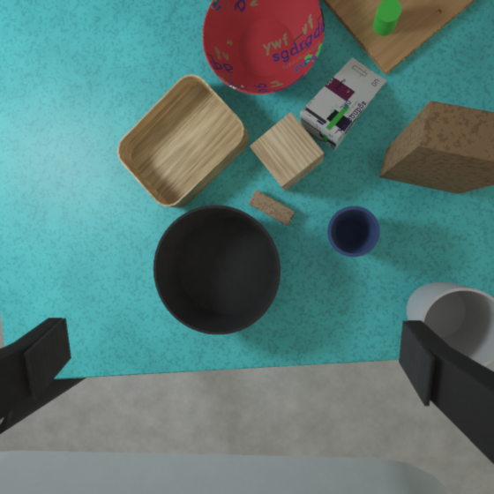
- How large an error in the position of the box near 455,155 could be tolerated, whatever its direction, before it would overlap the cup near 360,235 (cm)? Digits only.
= 4.2
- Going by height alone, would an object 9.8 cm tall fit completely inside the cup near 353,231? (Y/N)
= N
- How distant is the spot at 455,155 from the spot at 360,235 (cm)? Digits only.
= 18.1
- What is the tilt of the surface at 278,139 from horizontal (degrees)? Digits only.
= 0
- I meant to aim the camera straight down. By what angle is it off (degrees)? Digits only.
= 9
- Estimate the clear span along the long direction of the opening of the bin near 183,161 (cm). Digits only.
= 12.4
